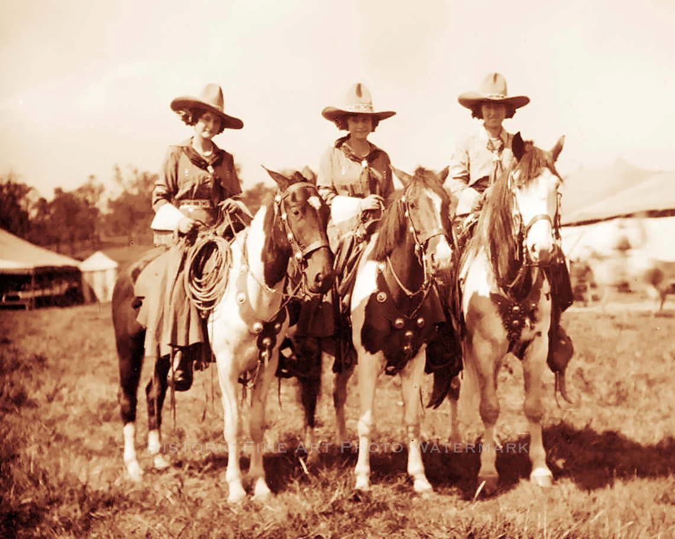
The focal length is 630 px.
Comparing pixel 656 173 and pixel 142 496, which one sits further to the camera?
pixel 656 173

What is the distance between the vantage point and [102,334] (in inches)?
541

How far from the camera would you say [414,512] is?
16.2 ft

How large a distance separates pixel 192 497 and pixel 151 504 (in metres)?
0.35

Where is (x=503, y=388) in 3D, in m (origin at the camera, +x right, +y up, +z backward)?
(2.34, -1.68, -8.88)

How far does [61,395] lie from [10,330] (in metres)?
1.16

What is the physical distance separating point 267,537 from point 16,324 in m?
6.57

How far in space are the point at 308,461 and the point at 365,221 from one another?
97.7 inches

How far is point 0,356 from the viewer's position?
286 inches

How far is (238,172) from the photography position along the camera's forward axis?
6449mm

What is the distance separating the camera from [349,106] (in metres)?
6.35

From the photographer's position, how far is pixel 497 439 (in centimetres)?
700

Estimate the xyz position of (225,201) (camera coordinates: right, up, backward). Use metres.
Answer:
(-1.04, 0.63, -5.81)

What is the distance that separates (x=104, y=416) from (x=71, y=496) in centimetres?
276

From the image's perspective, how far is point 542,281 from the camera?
18.1 ft

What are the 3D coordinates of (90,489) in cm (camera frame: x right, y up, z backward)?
(-210, -188, -537)

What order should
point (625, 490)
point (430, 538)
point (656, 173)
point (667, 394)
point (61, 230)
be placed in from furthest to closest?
point (61, 230) > point (667, 394) > point (656, 173) > point (625, 490) > point (430, 538)

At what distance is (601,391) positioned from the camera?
7941 mm

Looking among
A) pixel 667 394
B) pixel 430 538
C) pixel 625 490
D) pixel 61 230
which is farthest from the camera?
pixel 61 230

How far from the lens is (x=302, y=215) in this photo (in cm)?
489

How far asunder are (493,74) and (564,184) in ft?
6.24

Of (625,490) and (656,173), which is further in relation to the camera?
(656,173)

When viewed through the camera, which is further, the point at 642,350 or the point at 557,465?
the point at 642,350
